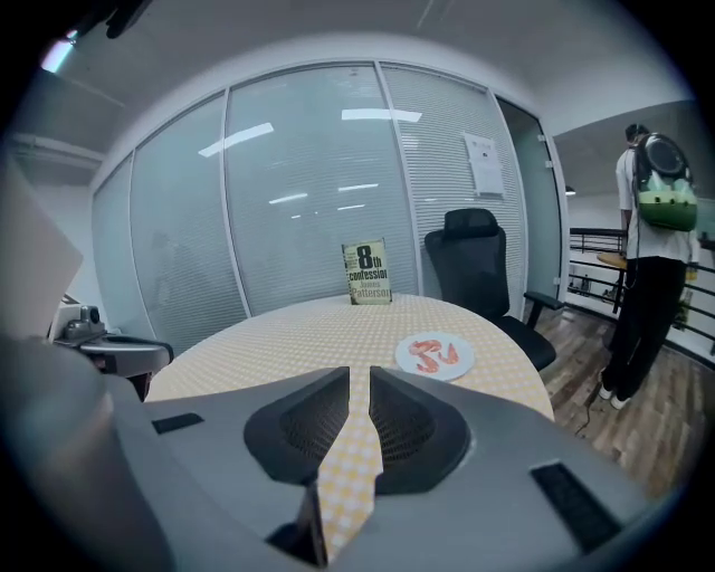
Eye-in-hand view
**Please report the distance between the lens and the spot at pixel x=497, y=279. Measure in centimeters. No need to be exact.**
Maybe 83 cm.

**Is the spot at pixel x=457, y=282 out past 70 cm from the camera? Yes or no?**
Yes.

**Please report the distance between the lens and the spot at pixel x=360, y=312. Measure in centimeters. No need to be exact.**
Around 60 cm.

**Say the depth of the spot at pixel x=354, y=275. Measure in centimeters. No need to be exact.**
Maybe 66 cm.

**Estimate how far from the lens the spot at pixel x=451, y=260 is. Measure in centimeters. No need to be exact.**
It's 88 cm away.

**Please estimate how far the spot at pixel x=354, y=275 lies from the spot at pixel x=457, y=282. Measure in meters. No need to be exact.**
Approximately 0.62 m.

